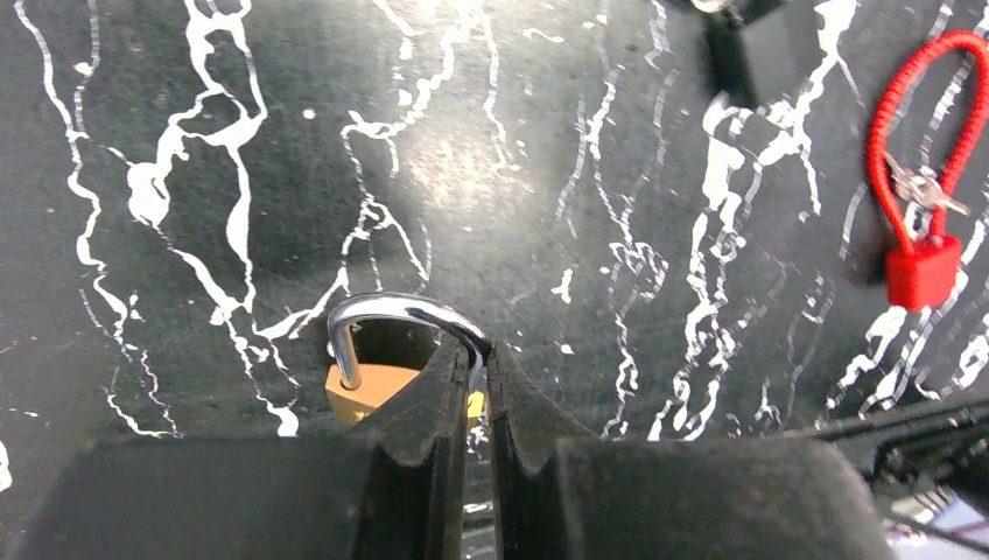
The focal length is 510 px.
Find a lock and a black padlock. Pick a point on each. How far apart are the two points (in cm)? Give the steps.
Lock: pixel (362, 384), depth ≈ 19.1 cm
Black padlock: pixel (767, 55), depth ≈ 18.1 cm
Gap across the image ≈ 19.2 cm
Depth gap = 19.1 − 18.1 = 1.0 cm
Straight-line distance = √(gap across the image² + depth gap²) = √(19.2² + 1.0²) = 19.2 cm
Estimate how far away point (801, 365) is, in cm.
30.0
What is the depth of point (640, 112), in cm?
19.6
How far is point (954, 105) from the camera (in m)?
0.238
